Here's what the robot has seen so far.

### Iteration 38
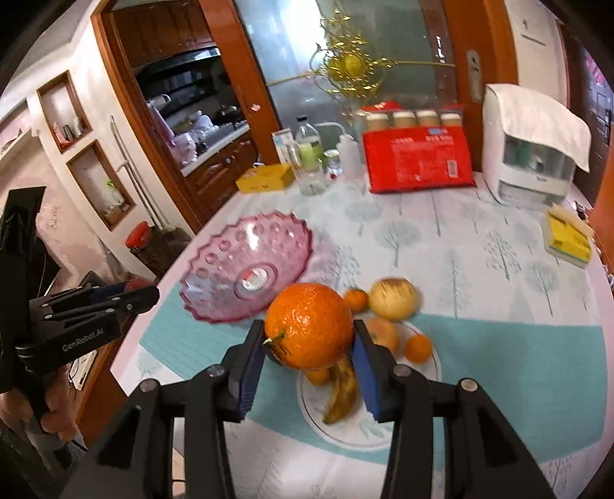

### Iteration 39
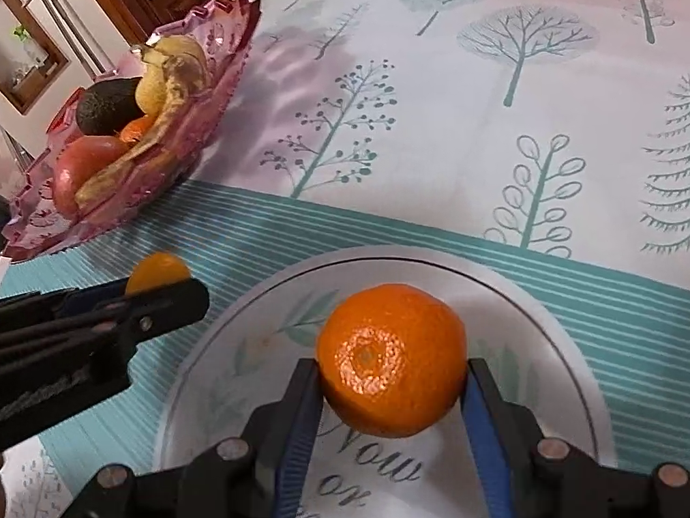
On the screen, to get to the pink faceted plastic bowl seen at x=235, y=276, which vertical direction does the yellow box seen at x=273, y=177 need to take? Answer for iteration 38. Down
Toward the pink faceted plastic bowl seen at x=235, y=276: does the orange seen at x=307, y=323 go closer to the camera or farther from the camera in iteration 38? Farther
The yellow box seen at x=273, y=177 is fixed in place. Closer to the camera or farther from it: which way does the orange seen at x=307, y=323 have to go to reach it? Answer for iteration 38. Farther
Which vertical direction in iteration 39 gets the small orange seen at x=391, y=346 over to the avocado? Up
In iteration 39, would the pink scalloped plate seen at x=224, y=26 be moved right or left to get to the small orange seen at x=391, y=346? Right
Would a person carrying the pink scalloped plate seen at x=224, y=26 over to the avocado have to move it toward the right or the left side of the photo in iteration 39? Left
